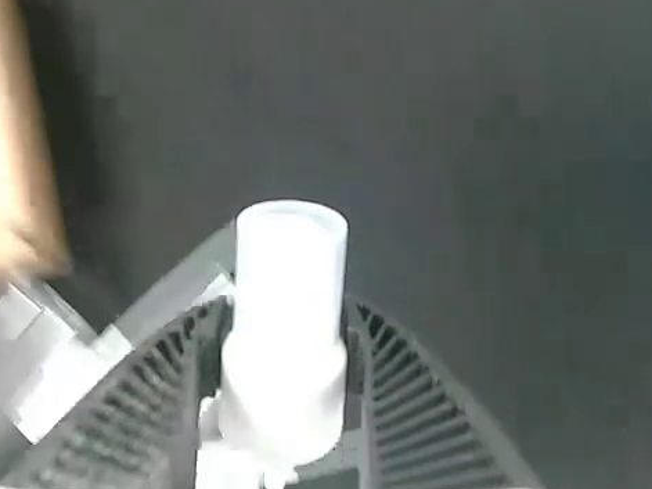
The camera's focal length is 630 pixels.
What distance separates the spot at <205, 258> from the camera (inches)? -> About 11.0 in.
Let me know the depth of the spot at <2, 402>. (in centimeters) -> About 26.4 cm.
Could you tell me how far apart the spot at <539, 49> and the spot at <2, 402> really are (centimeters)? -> About 29.7 cm.
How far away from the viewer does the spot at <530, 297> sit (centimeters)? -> About 30.9 cm.
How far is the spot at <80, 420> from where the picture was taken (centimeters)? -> About 9.2 cm.
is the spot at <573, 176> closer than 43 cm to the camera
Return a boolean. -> True
